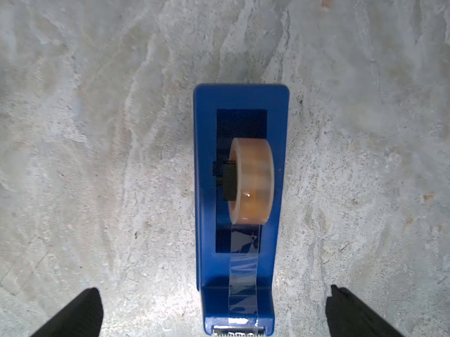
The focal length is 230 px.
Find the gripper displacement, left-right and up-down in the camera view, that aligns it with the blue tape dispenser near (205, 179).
left 3 mm and up 15 mm
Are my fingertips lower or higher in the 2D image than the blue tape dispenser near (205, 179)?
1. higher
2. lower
2
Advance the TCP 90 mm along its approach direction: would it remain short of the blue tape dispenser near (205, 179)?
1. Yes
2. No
2
